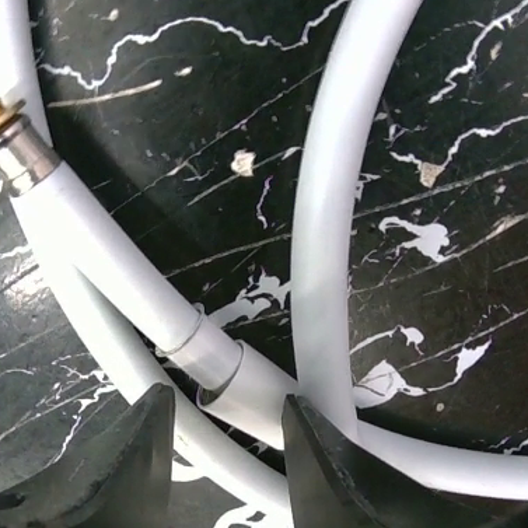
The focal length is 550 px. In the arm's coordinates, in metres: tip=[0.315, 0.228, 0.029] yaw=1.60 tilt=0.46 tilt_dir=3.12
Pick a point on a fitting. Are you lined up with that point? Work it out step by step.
Fitting: at (6, 137)
Spot straight below the gripper: (221, 396)
Gap right in the image ~ -0.044 m
Gap up in the image ~ 0.069 m
Image right, in the arm's axes = (cos(yaw), sin(yaw)) = (cos(1.60), sin(1.60)) = (-0.029, 1.000)
Image up, in the arm's axes = (-sin(yaw), cos(yaw)) = (-1.000, -0.029)
Move = gap right * image right + gap up * image up = -0.044 * (-0.029, 1.000) + 0.069 * (-1.000, -0.029) = (-0.068, -0.046) m
Target = tip + move = (0.315, 0.228) + (-0.068, -0.046) = (0.247, 0.182) m
Distance to move = sqrt((-0.068)**2 + (-0.046)**2) = 0.082 m
Lined up (within 0.02 m)? 0.082 >= 0.02, so no
